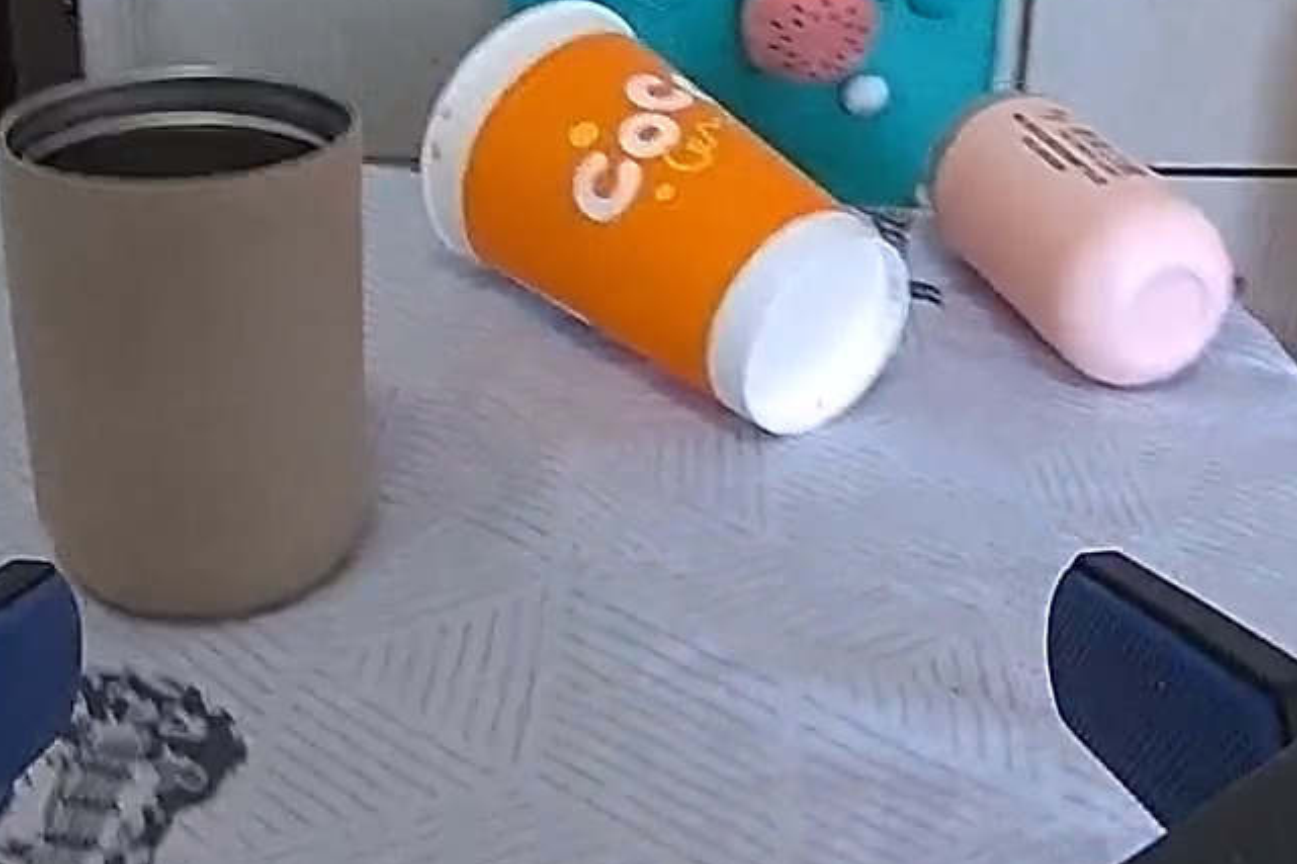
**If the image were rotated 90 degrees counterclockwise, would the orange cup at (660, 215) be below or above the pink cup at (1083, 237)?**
below

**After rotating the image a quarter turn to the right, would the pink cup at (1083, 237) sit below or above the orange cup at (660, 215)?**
below

